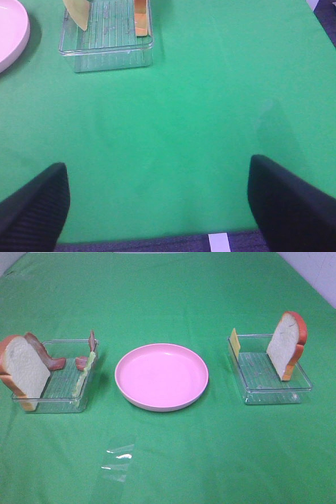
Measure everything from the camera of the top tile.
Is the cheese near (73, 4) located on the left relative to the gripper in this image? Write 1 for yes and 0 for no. 1
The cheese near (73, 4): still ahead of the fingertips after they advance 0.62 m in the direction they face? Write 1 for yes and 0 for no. 0
